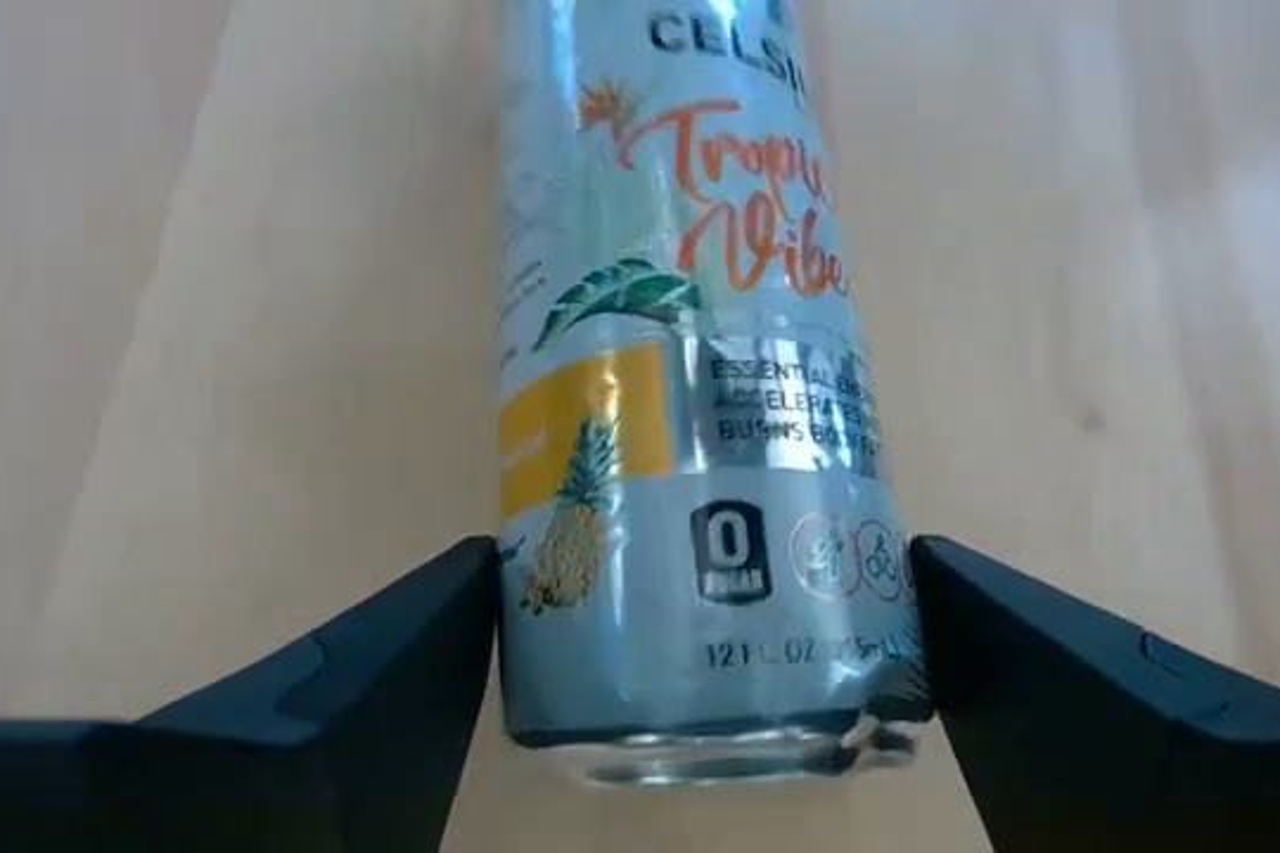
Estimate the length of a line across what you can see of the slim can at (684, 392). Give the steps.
Actual size ≈ 4.8 cm
Edge pixels: (501, 392), (871, 392)
Size in pixels = 871 - 501 = 370 px
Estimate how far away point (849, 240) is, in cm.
18.4
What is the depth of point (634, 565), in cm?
8.5
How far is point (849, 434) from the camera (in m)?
0.094
